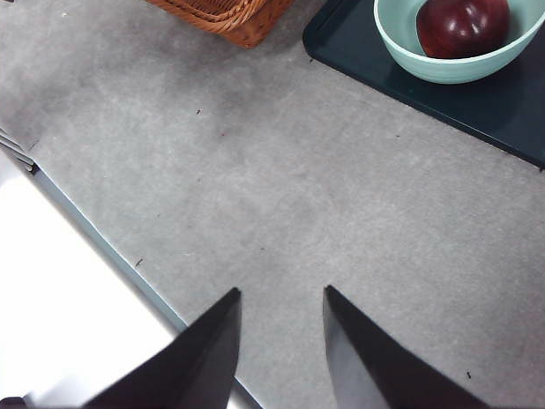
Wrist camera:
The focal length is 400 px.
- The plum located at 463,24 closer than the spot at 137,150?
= Yes
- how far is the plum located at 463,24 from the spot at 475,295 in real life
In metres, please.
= 0.187
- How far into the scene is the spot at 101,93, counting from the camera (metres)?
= 0.459
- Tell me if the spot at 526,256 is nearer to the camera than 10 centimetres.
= No
